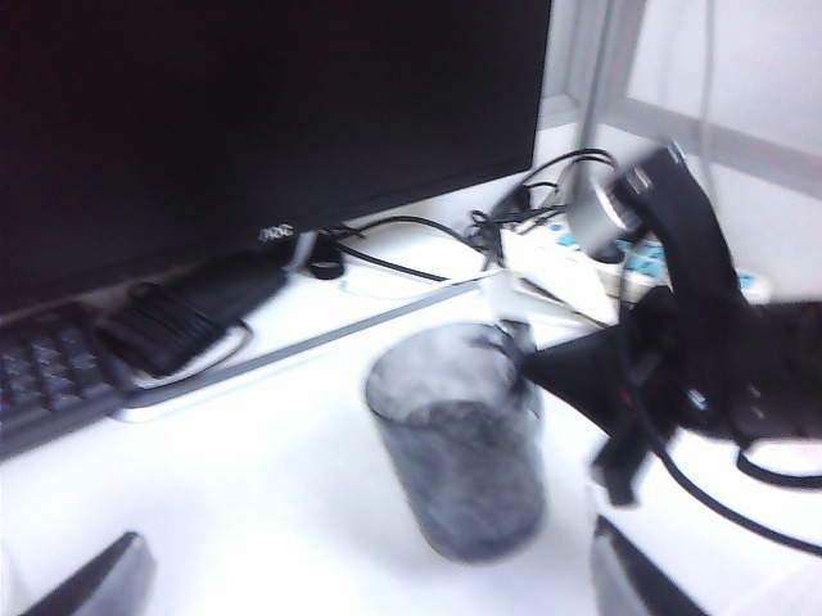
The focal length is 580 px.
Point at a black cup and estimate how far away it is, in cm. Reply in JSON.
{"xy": [456, 442], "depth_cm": 25.1}
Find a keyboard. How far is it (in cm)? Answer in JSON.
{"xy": [52, 377], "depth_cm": 40.0}
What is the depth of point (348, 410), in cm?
42.2
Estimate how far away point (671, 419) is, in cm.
24.7
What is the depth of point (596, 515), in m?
0.357
